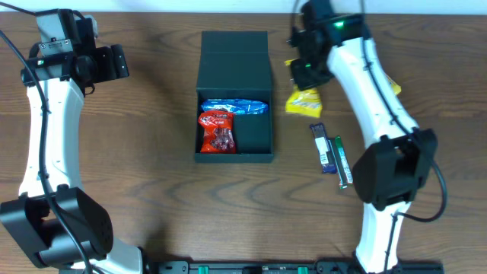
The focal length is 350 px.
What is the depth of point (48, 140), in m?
0.45
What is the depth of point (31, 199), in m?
0.42
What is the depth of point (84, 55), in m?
0.63
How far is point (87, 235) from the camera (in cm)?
43.8
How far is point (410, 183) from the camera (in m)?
0.52
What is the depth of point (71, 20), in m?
0.58
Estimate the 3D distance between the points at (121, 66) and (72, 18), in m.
0.14
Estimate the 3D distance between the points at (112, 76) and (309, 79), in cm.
40.7
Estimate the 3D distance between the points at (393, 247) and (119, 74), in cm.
62.7
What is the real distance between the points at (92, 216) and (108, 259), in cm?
12.3
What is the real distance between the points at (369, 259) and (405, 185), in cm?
20.2
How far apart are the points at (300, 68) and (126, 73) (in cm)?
36.6
